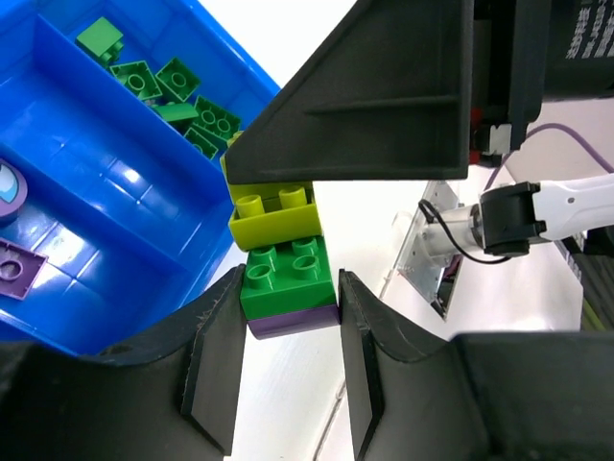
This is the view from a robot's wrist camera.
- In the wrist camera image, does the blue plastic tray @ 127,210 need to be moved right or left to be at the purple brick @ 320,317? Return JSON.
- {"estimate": "right"}
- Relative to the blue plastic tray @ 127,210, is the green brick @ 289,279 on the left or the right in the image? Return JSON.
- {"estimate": "right"}
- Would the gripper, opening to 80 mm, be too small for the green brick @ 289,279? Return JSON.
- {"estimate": false}
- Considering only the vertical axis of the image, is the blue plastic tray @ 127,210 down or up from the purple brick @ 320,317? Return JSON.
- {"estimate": "up"}
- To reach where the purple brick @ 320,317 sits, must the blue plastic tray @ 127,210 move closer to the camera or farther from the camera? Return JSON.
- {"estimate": "closer"}
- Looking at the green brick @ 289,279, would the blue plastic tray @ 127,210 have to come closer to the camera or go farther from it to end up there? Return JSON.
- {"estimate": "closer"}
